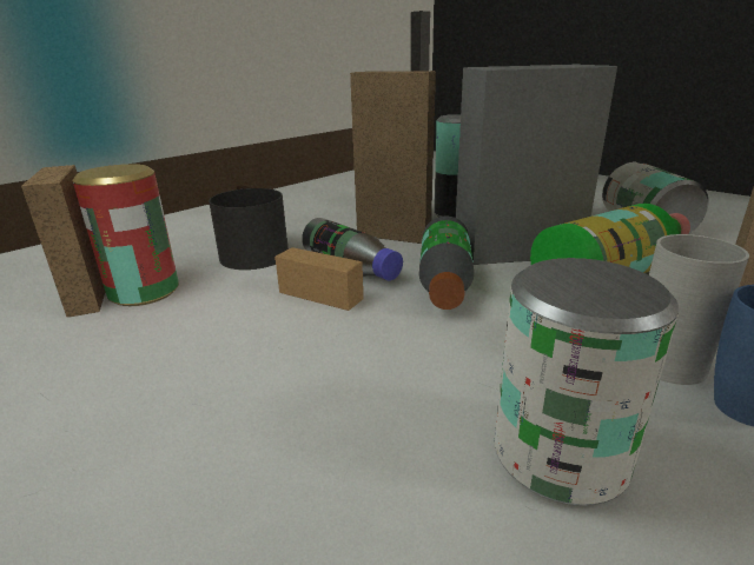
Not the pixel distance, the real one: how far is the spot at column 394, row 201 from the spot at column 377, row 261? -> 13.6 cm
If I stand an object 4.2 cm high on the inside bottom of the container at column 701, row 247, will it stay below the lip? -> yes
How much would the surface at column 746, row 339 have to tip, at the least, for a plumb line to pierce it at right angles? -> 89 degrees
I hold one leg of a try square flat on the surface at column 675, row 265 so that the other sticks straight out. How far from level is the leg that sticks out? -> 0 degrees
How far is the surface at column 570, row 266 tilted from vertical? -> 90 degrees
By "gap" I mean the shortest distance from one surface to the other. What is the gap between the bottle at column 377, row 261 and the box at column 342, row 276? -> 2.5 cm
